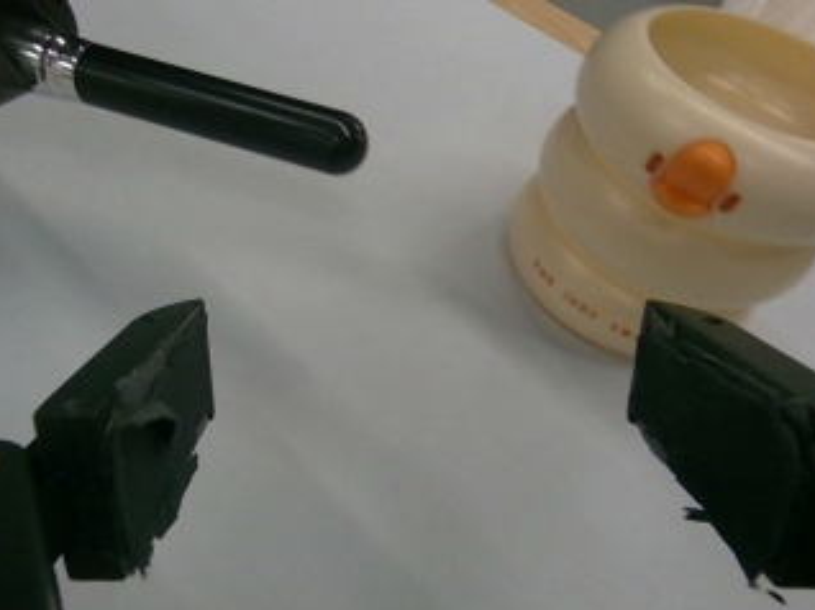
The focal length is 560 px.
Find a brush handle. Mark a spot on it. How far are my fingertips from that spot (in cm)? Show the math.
Where the fingertips would meet: at (412, 339), depth ~ 11.2 cm
Brush handle: at (296, 131), depth ~ 13.7 cm
Forward = object depth - fingertip depth = 13.7 - 11.2 = 2.5 cm
Right of the fingertips ~ -2.7 cm
Down from the fingertips ~ -5.0 cm
Straight-line distance = sqrt(forward**2 + right**2 + down**2) = sqrt(2.5**2 + (-2.7)**2 + (-5.0)**2) = 6.2 cm
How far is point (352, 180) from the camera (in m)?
0.260
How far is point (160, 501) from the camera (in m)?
0.076
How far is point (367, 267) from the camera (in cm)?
22.9
